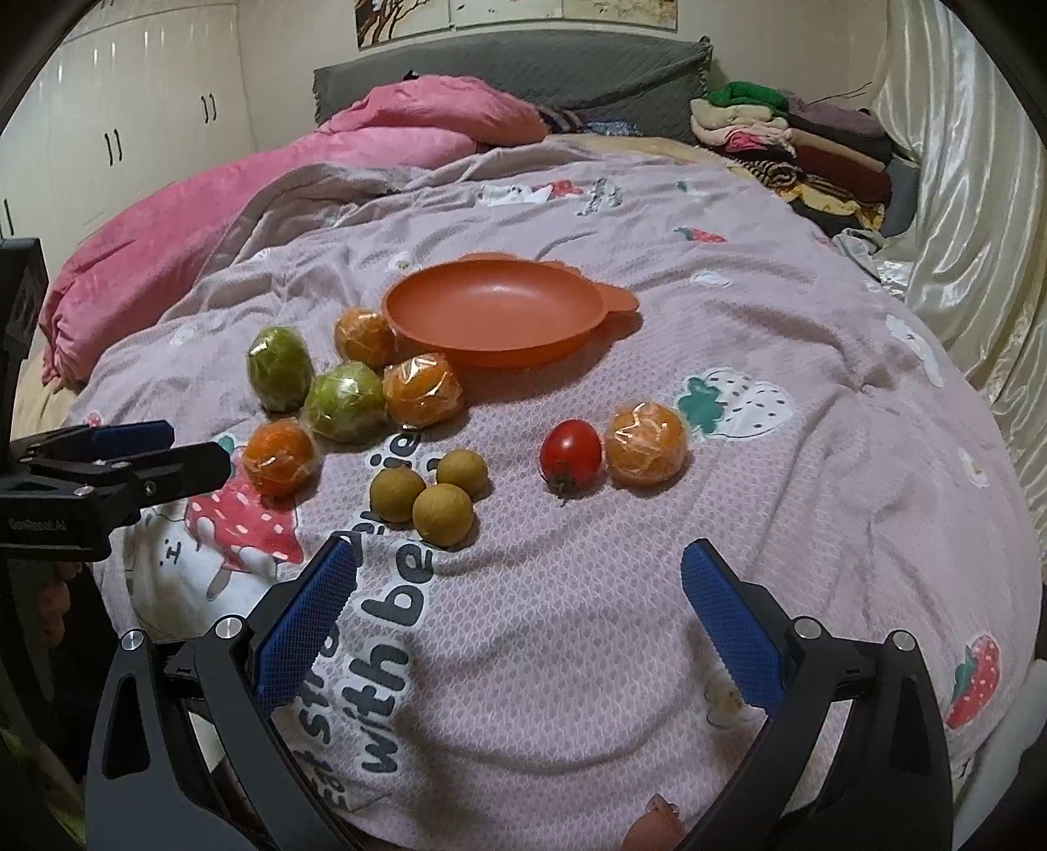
[request] versus the red tomato located at <570, 453>, is the empty orange plate located at <498, 315> farther or closer in camera depth?
[reply] farther
[request] Is the red tomato located at <570, 453> too wide for a 40 millimetres grip? Yes or no?
[reply] no
[request] If the wrapped orange located at <647, 444> were pushed to the empty orange plate located at <498, 315>, would it move closer to the viewer or farther from the viewer?
[reply] farther
